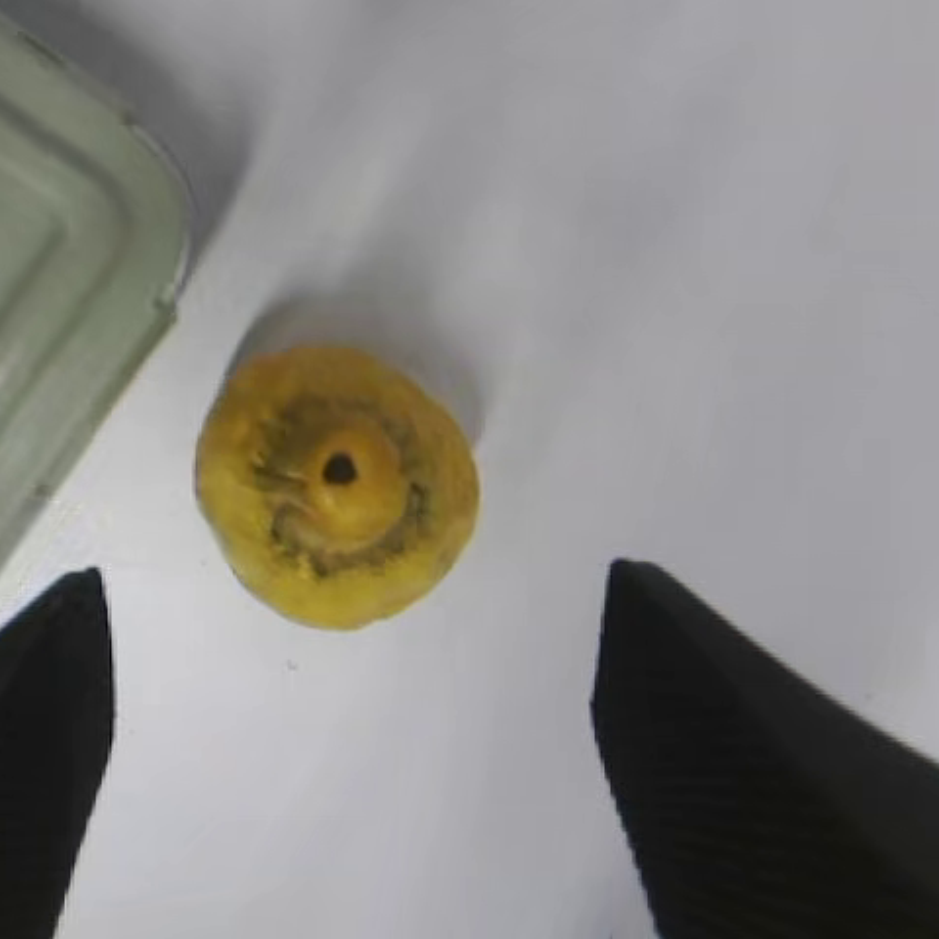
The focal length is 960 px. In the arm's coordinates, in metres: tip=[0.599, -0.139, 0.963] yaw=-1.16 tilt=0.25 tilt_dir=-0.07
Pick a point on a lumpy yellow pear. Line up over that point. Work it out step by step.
Lumpy yellow pear: pixel (337, 488)
Spot straight below the gripper: (308, 489)
Offset right in the image ≈ 0.006 m
Offset up in the image ≈ 0.001 m
Image right, in the arm's axes = (cos(yaw), sin(yaw)) = (cos(-1.16), sin(-1.16)) = (0.399, -0.917)
Image up, in the arm's axes = (-sin(yaw), cos(yaw)) = (0.917, 0.399)
Move = offset right × image right + offset up × image up = 0.006 × (0.399, -0.917) + 0.001 × (0.917, 0.399) = (0.003, -0.005) m
Target = tip + move = (0.599, -0.139) + (0.003, -0.005) = (0.602, -0.144) m
Length of the move = √(0.003² + (-0.005)²) = 0.006 m
Already lined up (within 0.02 m)? 0.006 < 0.02, so yes
